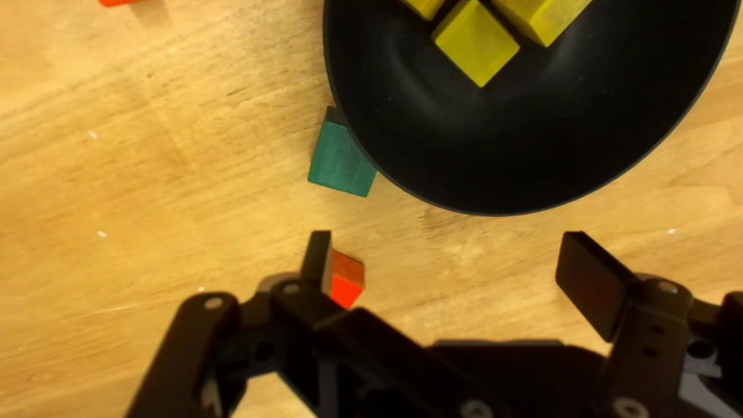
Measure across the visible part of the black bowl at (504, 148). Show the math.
Physical size ≈ 15.9 cm
Edges: (339, 107), (689, 107)
Size in pixels = 689 - 339 = 350 px
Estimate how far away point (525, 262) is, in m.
0.319
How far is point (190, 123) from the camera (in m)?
0.257
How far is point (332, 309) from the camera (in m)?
0.106
